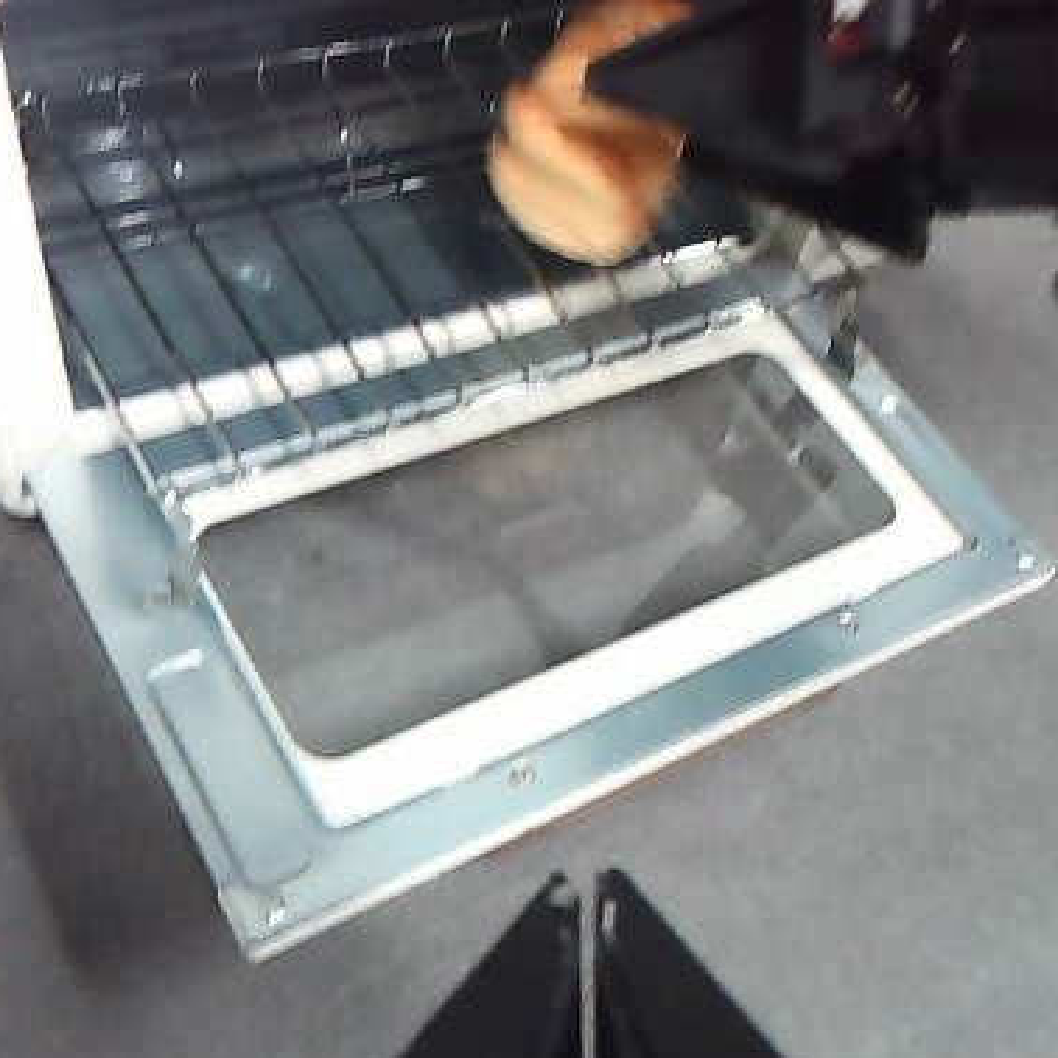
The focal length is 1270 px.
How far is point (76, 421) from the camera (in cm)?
36.2
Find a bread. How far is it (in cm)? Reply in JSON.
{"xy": [583, 172], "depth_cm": 37.1}
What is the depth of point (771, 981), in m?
0.378
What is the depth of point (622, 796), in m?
0.400
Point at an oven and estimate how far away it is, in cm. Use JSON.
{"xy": [446, 522], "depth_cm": 44.4}
